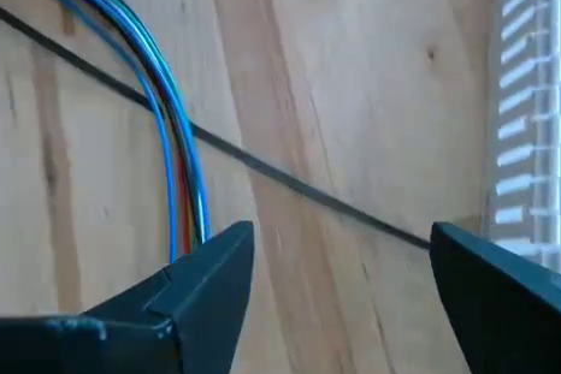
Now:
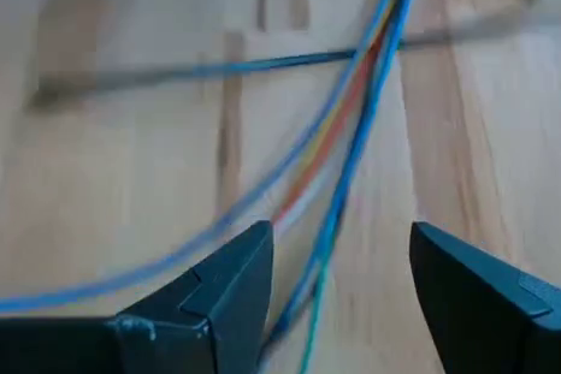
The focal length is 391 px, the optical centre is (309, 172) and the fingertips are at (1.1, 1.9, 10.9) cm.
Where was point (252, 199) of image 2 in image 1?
[84, 215]
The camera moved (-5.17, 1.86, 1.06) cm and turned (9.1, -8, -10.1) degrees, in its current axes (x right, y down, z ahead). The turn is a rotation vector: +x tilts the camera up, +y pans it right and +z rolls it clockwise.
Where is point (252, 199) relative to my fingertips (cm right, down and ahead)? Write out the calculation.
Same point in image 1: (84, 215)
Lens distortion: small
With the camera's turn undone = (84, 215) rotated by (-9.1, 8, 10.1) degrees = (139, 240)
Parallax in x = 139 - 252 = -113 px
Pixels from centre = 139 - 309 = -170 px
Depth = (focal length * move right - pixels from centre * move ahead) / parallax = (391 * (-5.17) - (-170) * 1.06) / (-113) = (-2021.47 - (-180.2)) / (-113) = -1841.27 / (-113) = 16.3 cm
Right of the camera = (x - centre x) * depth / focal length = (252 - 309) * 16.3 / 391 = -2.4 cm
Down from the camera = (y - centre y) * depth / focal length = (199 - 172) * 16.3 / 391 = 1.1 cm
From the fingertips = (right, down, depth) - fingertips = (-2.4, 1.1, 16.3) - (1.1, 1.9, 10.9) = (-3.5, -0.8, 5.4) cm
If I closed now, would that point be between the fingertips? no
